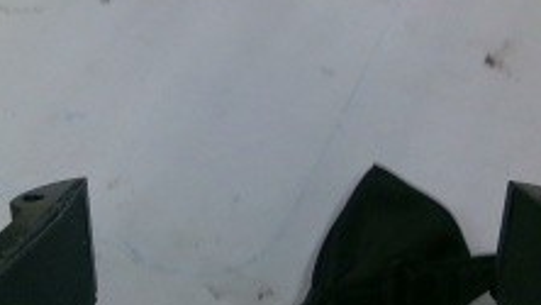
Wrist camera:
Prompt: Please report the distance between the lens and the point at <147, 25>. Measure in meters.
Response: 0.216

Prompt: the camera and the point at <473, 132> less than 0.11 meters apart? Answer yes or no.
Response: no

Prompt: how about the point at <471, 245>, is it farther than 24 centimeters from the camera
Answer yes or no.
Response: no

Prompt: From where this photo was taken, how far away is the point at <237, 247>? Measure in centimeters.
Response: 16.9

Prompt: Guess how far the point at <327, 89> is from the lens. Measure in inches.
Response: 7.7

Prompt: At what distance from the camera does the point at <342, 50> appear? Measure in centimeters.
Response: 20.2

